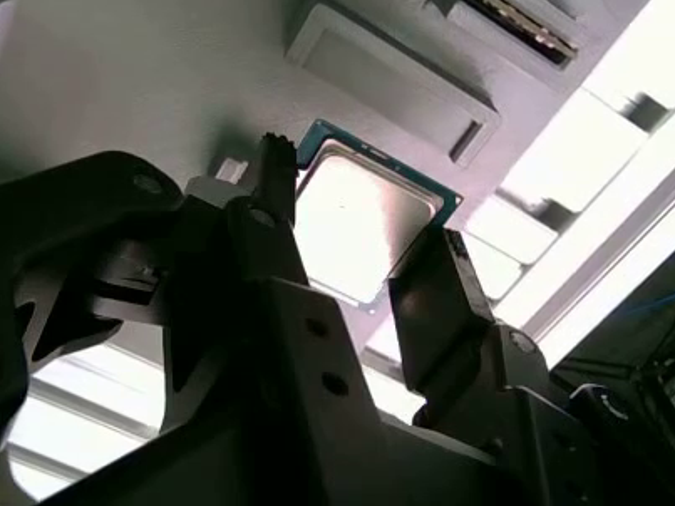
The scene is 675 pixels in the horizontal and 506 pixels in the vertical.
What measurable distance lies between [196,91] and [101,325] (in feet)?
0.298

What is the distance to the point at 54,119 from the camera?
18.6 cm

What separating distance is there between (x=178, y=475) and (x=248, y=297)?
31 millimetres

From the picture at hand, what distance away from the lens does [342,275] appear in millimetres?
160

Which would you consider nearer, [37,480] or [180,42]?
[180,42]

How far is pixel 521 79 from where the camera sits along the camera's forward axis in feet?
0.599

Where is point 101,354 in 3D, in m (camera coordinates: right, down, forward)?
(-0.088, 0.038, 0.241)

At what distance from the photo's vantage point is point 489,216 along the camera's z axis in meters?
0.215

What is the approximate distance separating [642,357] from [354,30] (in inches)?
52.57

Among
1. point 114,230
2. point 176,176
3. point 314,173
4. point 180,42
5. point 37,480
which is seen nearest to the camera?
point 114,230

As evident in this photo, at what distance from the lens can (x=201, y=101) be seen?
0.605 feet

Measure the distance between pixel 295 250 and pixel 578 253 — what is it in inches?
5.58

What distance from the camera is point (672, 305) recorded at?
1272mm

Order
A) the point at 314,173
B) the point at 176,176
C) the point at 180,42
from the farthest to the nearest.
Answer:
the point at 176,176, the point at 180,42, the point at 314,173

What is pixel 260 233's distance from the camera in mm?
112

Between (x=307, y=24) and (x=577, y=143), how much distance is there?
0.299 ft

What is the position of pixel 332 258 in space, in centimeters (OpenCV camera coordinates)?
(-0.1, 0.1, 15.7)

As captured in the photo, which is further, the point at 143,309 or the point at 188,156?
the point at 188,156

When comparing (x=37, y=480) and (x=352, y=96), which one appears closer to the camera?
(x=352, y=96)

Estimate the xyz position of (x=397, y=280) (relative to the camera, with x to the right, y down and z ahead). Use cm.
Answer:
(1.5, 0.7, 16.2)

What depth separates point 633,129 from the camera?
0.200 m

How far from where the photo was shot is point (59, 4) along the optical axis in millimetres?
170
